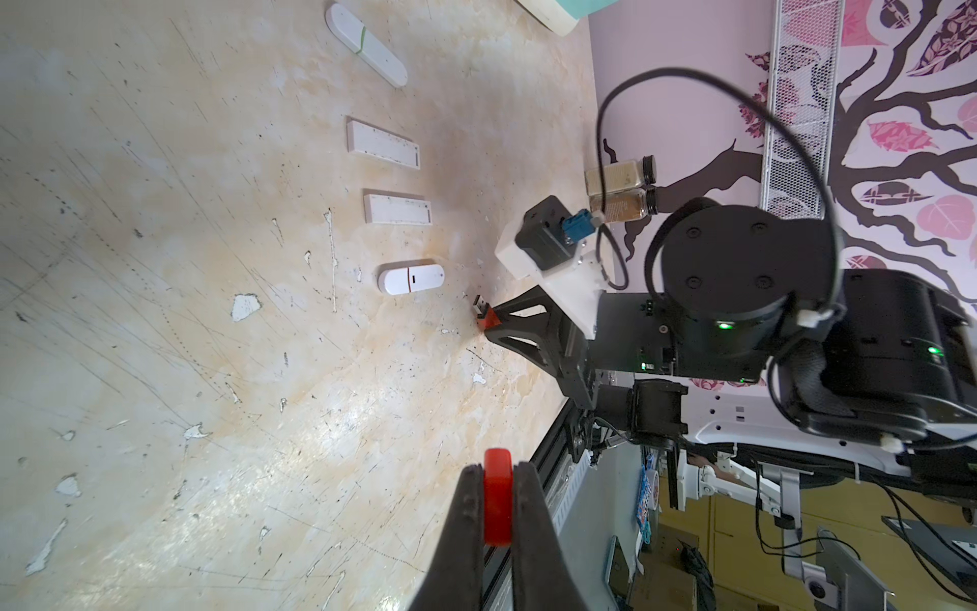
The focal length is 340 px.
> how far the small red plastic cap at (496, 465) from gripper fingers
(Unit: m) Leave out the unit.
0.009
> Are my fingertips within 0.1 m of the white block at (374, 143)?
nope
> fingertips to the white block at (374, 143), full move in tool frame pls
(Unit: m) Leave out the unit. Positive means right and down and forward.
-0.077, -0.069, 0.181
